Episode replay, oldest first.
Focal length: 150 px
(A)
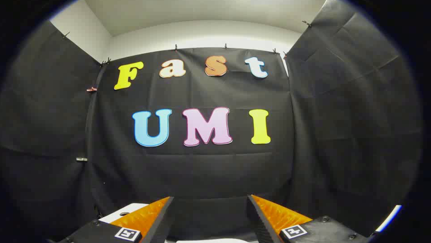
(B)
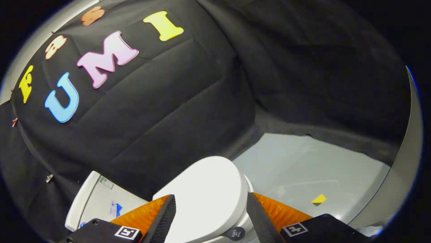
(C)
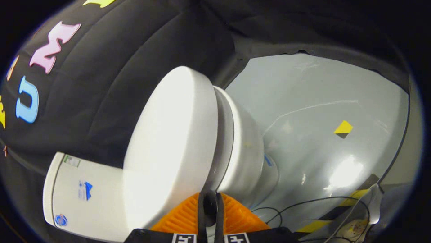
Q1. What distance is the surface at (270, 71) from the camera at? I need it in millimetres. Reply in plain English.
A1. Seen from the camera, the surface at (270, 71) lies at a depth of 665 millimeters.

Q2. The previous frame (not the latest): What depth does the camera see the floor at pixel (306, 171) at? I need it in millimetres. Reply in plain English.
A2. Measured from the camera, the floor at pixel (306, 171) is 598 millimeters away.

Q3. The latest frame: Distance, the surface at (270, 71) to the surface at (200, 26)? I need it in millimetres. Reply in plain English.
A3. The straight-line distance between the surface at (270, 71) and the surface at (200, 26) is 481 millimeters.

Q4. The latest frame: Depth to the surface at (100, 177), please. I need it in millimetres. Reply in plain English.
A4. The estimated depth of the surface at (100, 177) from the camera is 359 millimeters.

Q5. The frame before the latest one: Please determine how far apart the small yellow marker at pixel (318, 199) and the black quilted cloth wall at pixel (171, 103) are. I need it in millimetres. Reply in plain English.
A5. The small yellow marker at pixel (318, 199) and the black quilted cloth wall at pixel (171, 103) sit about 968 millimeters from each other.

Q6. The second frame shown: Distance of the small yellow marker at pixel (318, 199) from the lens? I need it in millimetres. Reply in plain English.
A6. The small yellow marker at pixel (318, 199) has a depth from the camera of 434 millimeters.

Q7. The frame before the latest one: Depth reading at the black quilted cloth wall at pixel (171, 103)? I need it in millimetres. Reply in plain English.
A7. Relative to the camera, the black quilted cloth wall at pixel (171, 103) sits at a depth of 857 millimeters.

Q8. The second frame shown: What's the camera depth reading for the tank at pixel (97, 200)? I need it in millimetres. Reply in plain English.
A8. By my estimate, the tank at pixel (97, 200) is 328 millimeters from the camera.

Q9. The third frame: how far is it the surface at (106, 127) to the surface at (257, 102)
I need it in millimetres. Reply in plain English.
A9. The real-world distance between the surface at (106, 127) and the surface at (257, 102) is approximately 840 millimeters.

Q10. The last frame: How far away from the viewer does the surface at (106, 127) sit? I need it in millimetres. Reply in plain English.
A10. The z-distance from the camera to the surface at (106, 127) is 706 millimeters.

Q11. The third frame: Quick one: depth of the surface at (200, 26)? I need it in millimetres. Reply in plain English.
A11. Seen from the camera, the surface at (200, 26) lies at a depth of 670 millimeters.

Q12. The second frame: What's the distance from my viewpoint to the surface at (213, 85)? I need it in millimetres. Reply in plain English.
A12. In camera coordinates, the surface at (213, 85) has a depth of 920 millimeters.

